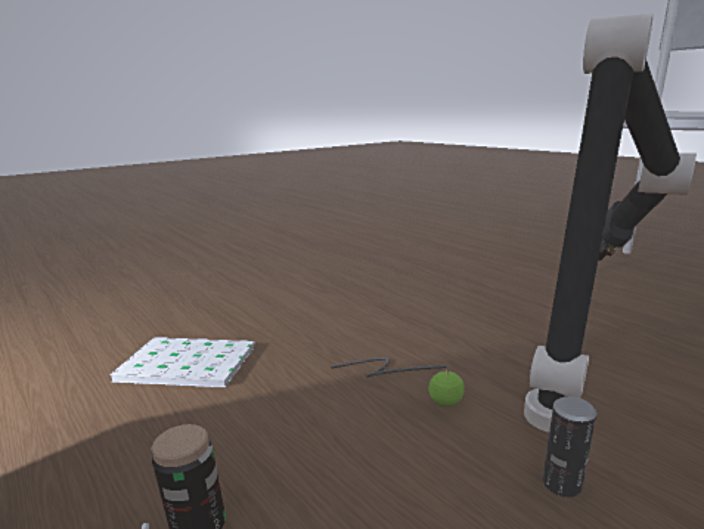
Question: Which of the book at [185, 362] and the jar at [188, 483] is at the greater distance from the camera? Answer in JSON.
Answer: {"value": "book"}

Question: Compute the depth of the spot at [505, 355] in camera coordinates. [cm] Answer in JSON.
Answer: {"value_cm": 98.2}

Question: what is distance between the jar at [188, 483] and the can at [568, 445]
[cm] Answer in JSON.
Answer: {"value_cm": 47.3}

Question: Which one is farther, camera-wise: the spot at [205, 479] or the spot at [214, 343]? Answer in JSON.
Answer: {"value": "spot at [214, 343]"}

Question: Which of the can at [568, 445] and the spot at [70, 294] is the camera farther from? Answer in JSON.
Answer: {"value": "spot at [70, 294]"}

Question: Let me know the depth of the spot at [349, 240]. [cm] Answer in JSON.
Answer: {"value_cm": 189.0}

Question: I'm checking: the spot at [579, 384] further than 50 centimeters from the camera? Answer in JSON.
Answer: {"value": true}

Question: What is the depth value of the spot at [427, 370] in cm? Answer in JSON.
Answer: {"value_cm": 94.1}

